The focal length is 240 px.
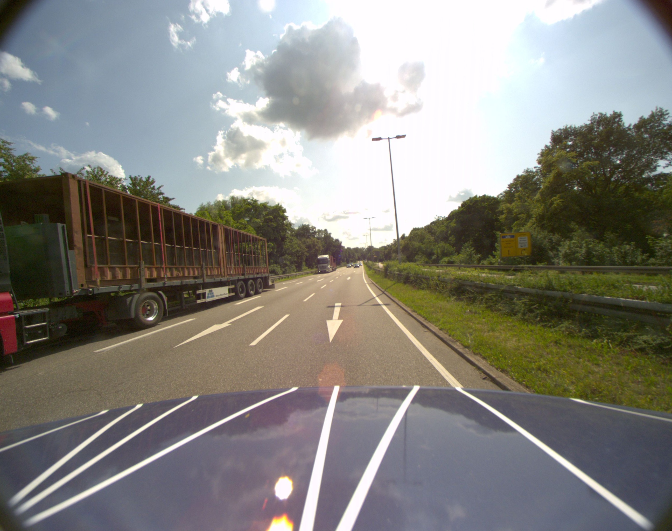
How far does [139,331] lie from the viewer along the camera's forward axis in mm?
6633

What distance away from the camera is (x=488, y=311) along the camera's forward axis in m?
5.95

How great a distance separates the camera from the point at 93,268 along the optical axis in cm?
555

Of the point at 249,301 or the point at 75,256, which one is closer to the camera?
the point at 75,256

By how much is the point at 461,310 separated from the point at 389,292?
17.5ft

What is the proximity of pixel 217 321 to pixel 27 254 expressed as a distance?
14.5 feet

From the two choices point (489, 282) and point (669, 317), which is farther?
point (489, 282)

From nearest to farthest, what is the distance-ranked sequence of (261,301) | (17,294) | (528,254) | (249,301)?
(17,294) < (261,301) < (249,301) < (528,254)

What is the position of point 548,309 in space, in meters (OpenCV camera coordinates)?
(4.00, 0.79, 4.47)

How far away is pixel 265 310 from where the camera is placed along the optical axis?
31.3ft

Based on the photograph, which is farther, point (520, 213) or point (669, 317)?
point (520, 213)

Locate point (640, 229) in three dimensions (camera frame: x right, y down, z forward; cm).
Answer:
(2860, -368, 2229)

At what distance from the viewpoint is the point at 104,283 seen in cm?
584

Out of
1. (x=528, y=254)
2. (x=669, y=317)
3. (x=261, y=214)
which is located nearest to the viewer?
(x=669, y=317)

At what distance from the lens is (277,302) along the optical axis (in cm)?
1170

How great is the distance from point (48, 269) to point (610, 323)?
1007 centimetres

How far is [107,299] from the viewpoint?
6569mm

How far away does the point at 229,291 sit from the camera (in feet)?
40.2

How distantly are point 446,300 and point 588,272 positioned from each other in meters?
12.8

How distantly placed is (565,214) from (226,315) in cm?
3063

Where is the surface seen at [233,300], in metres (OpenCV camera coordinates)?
(-5.97, 1.87, 13.58)

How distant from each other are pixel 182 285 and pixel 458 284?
9711 millimetres

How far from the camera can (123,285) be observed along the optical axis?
6315 millimetres
